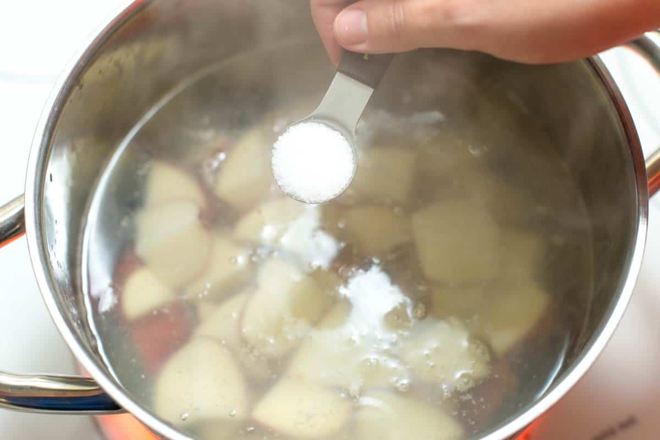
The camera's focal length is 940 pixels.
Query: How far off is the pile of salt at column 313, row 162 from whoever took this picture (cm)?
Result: 32.7 cm
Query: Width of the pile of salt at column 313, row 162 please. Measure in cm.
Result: 2.9 cm
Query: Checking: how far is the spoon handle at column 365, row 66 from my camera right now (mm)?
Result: 329 mm
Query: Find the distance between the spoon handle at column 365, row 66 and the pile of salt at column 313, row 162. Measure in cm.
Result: 3.8 cm
